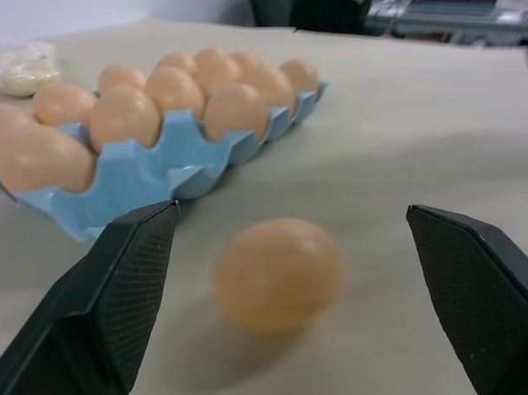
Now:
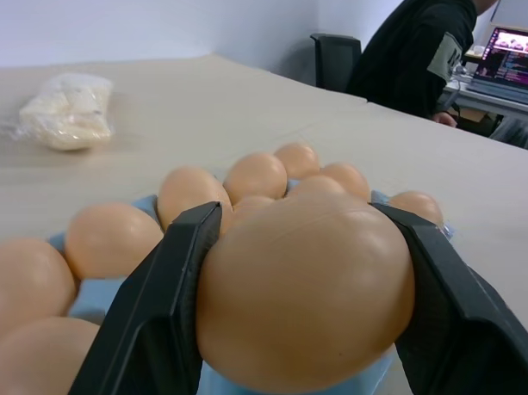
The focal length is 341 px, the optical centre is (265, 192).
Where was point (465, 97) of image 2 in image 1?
[404, 22]
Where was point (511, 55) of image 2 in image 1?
out of view
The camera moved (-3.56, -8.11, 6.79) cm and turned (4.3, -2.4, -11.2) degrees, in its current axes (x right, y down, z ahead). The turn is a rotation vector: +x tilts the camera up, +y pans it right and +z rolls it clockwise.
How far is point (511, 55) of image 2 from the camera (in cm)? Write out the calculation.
In image 1: out of view, so can't triangulate
Estimated depth ≈ 110.2 cm
